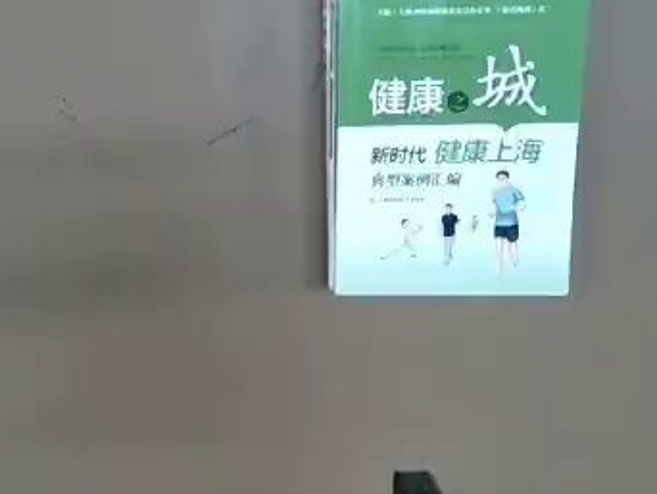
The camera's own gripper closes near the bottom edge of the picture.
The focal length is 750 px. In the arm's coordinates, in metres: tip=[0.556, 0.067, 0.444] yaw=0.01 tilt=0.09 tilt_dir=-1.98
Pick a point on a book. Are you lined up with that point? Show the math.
Book: at (456, 58)
Going straight down, the gripper lands at: (233, 176)
Gap right in the image ~ 0.157 m
Gap up in the image ~ 0.088 m
Image right, in the arm's axes = (cos(yaw), sin(yaw)) = (cos(0.01), sin(0.01)) = (1.000, 0.010)
Image up, in the arm's axes = (-sin(yaw), cos(yaw)) = (-0.010, 1.000)
Move = gap right * image right + gap up * image up = 0.157 * (1.000, 0.010) + 0.088 * (-0.010, 1.000) = (0.156, 0.090) m
Target = tip + move = (0.556, 0.067) + (0.156, 0.090) = (0.712, 0.157) m
Length of the move = sqrt(0.156**2 + 0.090**2) = 0.180 m
Lined up (within 0.02 m)? 0.180 >= 0.02, so no
